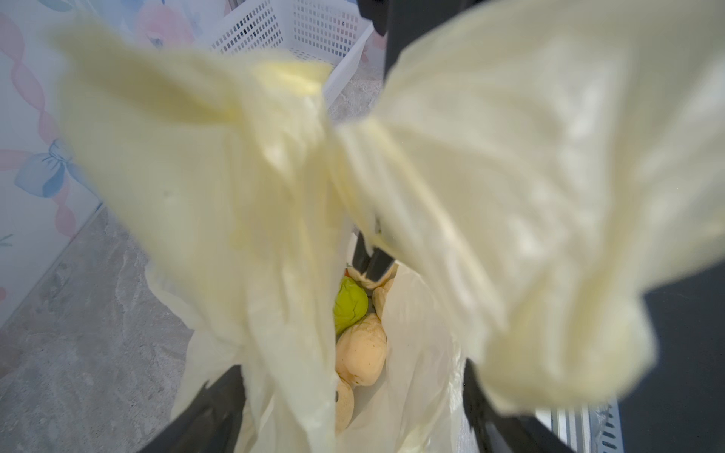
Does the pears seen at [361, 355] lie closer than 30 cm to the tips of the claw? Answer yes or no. Yes
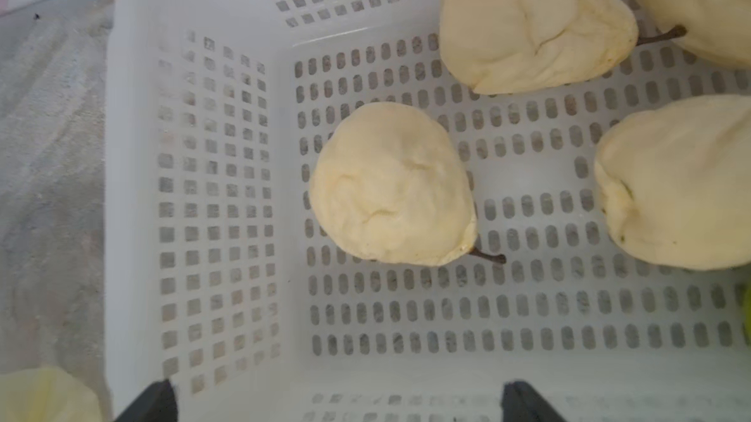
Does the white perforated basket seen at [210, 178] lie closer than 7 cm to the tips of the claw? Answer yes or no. No
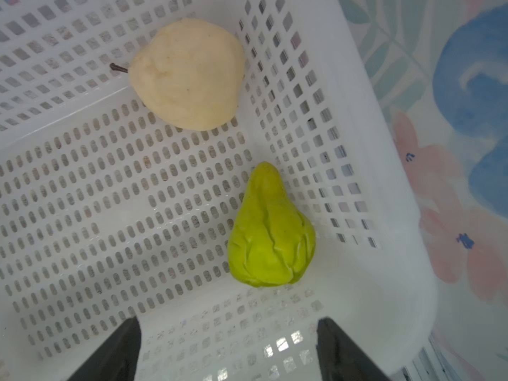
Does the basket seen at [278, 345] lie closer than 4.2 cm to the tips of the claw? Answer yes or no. No
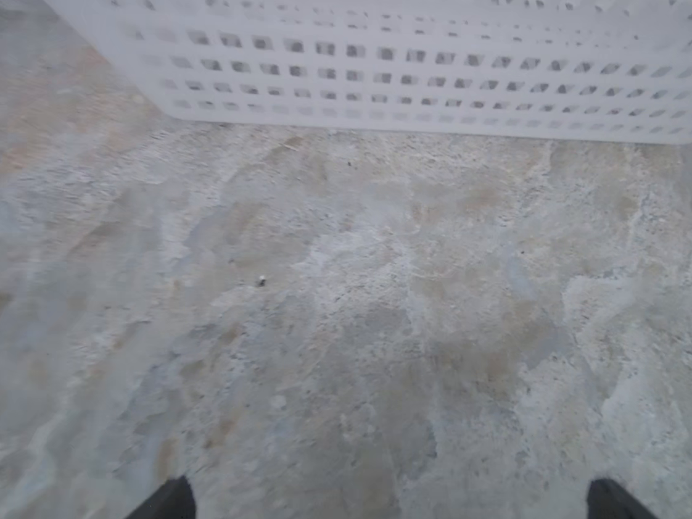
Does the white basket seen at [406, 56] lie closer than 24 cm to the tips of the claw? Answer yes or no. Yes
